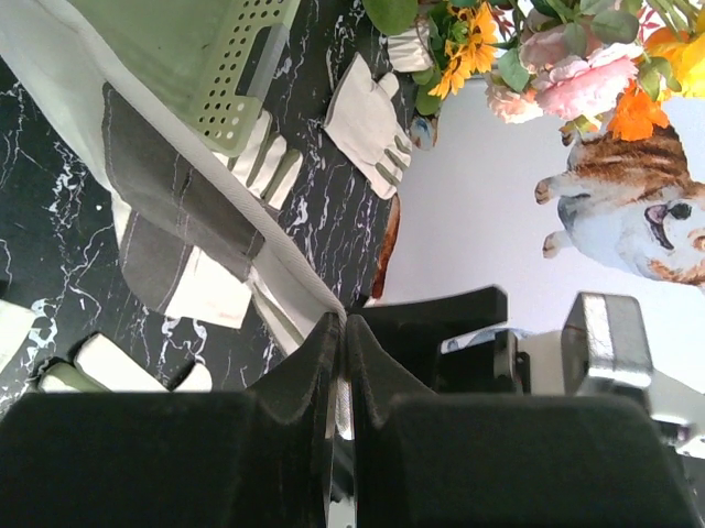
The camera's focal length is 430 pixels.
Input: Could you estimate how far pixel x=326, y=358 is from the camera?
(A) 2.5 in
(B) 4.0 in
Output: (B) 4.0 in
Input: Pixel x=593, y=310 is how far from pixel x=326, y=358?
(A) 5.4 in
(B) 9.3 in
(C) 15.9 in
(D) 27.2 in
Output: (A) 5.4 in
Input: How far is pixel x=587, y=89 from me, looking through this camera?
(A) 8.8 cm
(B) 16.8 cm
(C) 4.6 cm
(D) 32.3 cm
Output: (D) 32.3 cm
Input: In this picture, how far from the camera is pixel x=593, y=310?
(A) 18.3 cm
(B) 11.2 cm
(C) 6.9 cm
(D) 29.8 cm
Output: (A) 18.3 cm
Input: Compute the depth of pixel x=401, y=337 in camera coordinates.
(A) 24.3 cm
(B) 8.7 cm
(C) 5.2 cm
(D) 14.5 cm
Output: (A) 24.3 cm
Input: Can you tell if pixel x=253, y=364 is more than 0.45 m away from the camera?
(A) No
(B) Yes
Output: (B) Yes
